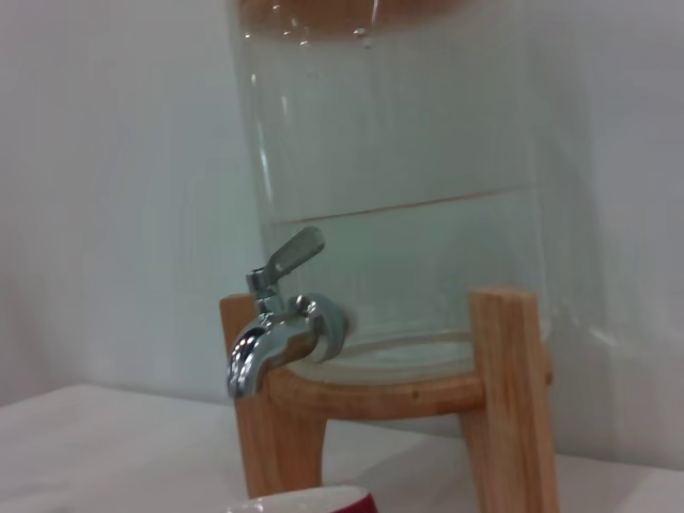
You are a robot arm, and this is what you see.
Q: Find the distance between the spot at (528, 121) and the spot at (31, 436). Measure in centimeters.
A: 55.9 centimeters
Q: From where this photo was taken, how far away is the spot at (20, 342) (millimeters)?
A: 946 millimeters
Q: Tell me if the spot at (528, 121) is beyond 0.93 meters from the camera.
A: no
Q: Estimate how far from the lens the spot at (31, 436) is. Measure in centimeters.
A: 65.3 centimeters
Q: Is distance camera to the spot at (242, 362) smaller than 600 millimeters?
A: yes
